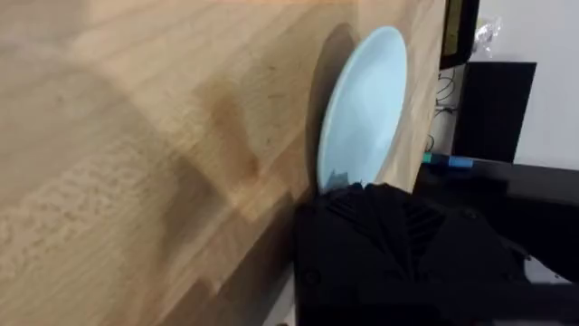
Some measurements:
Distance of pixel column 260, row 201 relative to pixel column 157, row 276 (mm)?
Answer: 52
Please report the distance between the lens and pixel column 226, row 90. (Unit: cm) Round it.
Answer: 11
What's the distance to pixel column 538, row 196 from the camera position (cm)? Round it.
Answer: 192
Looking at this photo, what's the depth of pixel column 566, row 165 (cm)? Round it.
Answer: 207
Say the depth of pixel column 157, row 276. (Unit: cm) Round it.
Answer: 9
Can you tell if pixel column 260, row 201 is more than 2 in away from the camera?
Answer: yes
